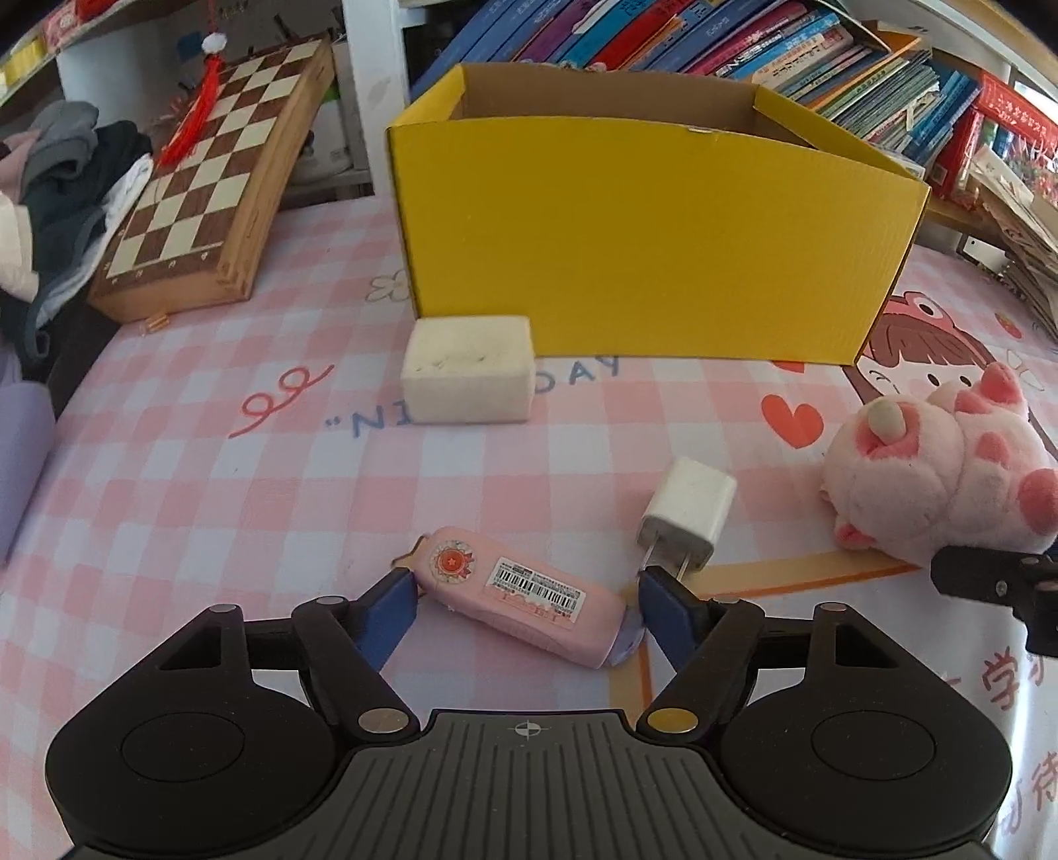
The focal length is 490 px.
Does moving the white foam block at (468, 368) rightward, as the camera sees it, eat into the gap between it and the white plug charger at (681, 524)? Yes.
From which side of the photo should a sideways-moving cover start so that the white foam block at (468, 368) stays visible longer than the white plug charger at (681, 524), left or right? Right.
If a printer prints this photo starting from its top edge, which of the white foam block at (468, 368) or the barcode label at (549, 599) gets printed first? The white foam block.
